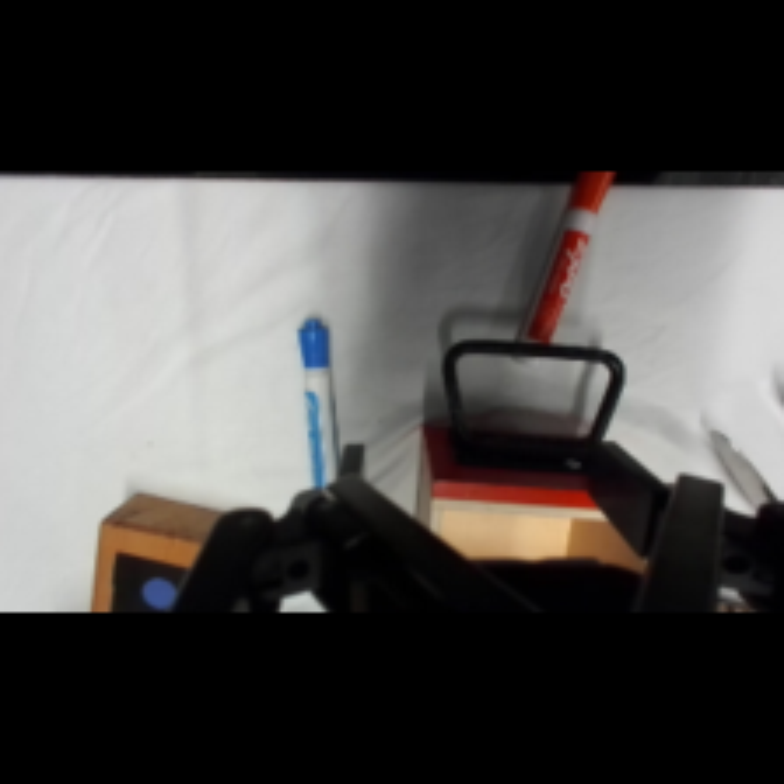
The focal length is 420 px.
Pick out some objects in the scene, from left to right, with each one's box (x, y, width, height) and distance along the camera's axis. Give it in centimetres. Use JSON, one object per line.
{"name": "wooden block", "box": [94, 494, 126, 118], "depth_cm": 26.9}
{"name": "blue marker", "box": [301, 318, 39, 168], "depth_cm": 27.3}
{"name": "red marker", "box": [518, 172, 98, 171], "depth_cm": 25.1}
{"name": "silver metal tool", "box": [710, 430, 67, 78], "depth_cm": 28.6}

